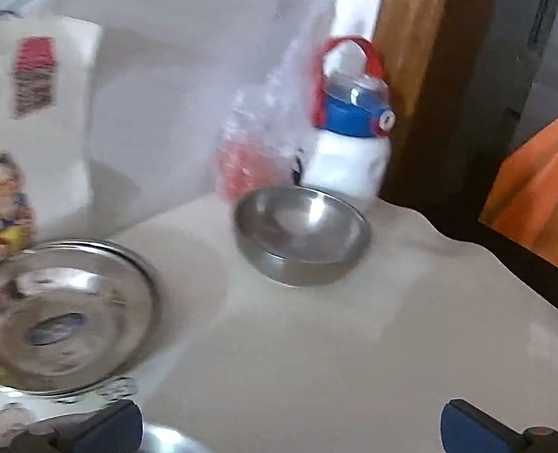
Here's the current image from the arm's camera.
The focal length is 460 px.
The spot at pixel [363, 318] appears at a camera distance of 16 in.
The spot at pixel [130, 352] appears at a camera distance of 12 in.
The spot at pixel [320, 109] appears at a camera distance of 18 in.
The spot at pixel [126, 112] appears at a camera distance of 16 in.
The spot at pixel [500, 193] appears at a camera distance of 29 in.
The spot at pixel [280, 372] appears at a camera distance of 13 in.
